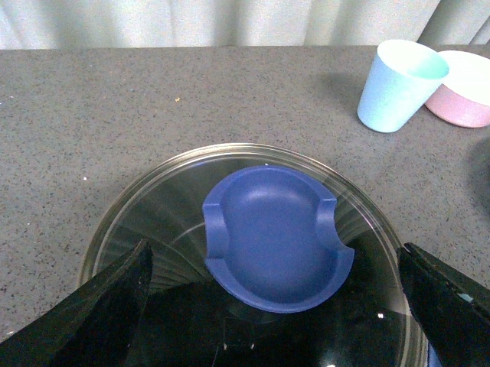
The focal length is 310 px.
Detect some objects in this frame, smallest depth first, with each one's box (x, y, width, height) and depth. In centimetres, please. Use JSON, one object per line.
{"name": "blue plastic object", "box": [203, 165, 151, 148], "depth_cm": 12.0}
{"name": "light blue cup", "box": [358, 40, 91, 93], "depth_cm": 29.5}
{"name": "pink bowl", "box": [426, 50, 64, 78], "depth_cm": 35.4}

